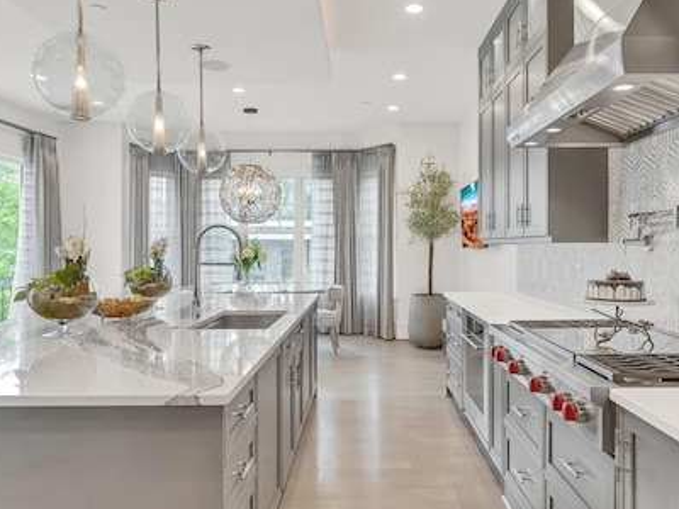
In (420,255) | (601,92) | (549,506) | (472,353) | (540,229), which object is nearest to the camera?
(601,92)

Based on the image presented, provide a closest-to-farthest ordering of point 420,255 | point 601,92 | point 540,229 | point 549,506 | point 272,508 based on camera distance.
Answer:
point 601,92
point 549,506
point 272,508
point 540,229
point 420,255

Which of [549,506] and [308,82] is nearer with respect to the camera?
[549,506]

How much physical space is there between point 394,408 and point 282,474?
182 cm

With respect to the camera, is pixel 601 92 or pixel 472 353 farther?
pixel 472 353

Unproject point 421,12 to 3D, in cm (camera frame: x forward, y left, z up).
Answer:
(383, -58, 169)

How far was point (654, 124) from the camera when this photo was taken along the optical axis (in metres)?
2.49

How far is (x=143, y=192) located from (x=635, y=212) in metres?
6.94

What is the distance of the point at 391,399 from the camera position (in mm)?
4747

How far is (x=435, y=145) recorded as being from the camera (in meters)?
7.44

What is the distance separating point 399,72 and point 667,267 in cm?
346

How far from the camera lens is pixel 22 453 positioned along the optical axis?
63.6 inches

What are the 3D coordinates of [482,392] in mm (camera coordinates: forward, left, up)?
(3308, -867, -831)

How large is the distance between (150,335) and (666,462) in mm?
1985

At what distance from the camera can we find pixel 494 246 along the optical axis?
18.6 feet

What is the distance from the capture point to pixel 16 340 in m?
2.40

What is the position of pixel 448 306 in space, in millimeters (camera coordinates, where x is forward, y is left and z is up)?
(4554, -911, -427)

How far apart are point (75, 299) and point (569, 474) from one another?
1.96 metres

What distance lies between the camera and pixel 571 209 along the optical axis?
296cm

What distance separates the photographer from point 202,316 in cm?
315

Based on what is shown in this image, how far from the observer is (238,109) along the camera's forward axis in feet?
22.9

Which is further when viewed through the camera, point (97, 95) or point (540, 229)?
point (540, 229)

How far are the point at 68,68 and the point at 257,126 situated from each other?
5.75m
